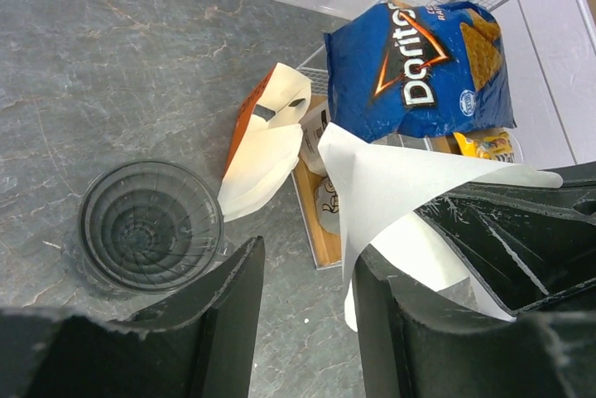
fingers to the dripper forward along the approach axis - 4.3 inches
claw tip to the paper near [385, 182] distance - 1.8 inches
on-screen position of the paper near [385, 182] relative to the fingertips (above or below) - above
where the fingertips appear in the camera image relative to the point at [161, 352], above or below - above
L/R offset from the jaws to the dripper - 5.6 inches to the left
